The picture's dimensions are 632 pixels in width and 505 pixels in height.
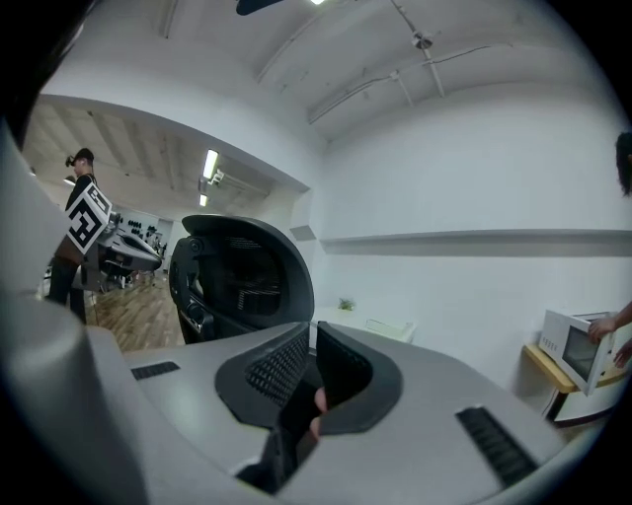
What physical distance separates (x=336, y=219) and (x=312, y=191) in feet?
1.625

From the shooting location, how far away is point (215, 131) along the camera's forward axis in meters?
1.033

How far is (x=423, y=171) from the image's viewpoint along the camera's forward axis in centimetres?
105.5

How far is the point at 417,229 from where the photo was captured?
1.049m

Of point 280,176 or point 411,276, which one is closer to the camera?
point 411,276

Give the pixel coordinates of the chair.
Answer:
(243, 276)

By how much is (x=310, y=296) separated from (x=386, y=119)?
2.237 metres

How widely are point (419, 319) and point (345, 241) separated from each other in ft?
3.516

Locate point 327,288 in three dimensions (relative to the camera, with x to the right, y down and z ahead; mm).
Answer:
(135, 468, 1800)

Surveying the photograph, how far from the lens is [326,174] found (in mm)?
1997

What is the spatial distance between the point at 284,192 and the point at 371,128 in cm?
202.0

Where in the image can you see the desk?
(365,324)

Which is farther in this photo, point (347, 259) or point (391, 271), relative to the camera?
point (347, 259)

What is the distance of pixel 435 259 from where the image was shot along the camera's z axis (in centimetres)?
103.0

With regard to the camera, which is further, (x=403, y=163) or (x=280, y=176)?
(x=280, y=176)

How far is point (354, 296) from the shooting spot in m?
1.522

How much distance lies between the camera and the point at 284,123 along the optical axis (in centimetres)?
155.2

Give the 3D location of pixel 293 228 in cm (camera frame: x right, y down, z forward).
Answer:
(-30.2, -29.9, 196.9)

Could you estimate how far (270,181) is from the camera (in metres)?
3.608
